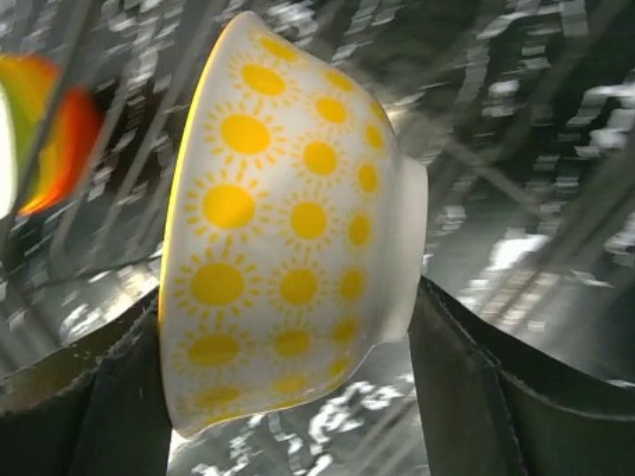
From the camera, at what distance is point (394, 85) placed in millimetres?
309

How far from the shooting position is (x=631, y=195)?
26.2 centimetres

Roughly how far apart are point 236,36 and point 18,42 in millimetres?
434

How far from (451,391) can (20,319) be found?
19.99 inches

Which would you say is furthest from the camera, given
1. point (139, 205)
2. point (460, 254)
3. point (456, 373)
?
point (139, 205)

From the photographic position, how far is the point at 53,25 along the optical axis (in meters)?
0.435

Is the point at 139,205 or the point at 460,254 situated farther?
the point at 139,205

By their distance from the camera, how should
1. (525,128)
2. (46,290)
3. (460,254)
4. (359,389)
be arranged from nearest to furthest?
(525,128) < (460,254) < (359,389) < (46,290)

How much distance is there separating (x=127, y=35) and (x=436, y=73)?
23.9 cm

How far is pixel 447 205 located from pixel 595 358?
0.353 feet

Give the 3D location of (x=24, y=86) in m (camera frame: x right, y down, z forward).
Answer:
(-0.190, -0.098, 0.344)

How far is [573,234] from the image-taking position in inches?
10.90

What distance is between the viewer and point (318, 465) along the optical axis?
14.51 inches

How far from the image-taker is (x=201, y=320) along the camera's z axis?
4.35 inches

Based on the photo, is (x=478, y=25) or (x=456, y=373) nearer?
(x=456, y=373)

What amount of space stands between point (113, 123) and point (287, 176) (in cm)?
34.9

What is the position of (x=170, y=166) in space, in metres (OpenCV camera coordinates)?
(-0.108, -0.053, 0.395)

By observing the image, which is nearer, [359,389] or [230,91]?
[230,91]

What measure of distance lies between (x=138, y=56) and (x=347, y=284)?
1.123ft

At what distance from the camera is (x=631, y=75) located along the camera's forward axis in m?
0.255

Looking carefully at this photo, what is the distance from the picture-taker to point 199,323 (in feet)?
0.363

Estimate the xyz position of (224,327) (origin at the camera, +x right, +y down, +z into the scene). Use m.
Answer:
(-0.019, 0.018, 0.112)

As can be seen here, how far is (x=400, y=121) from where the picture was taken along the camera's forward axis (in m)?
0.310
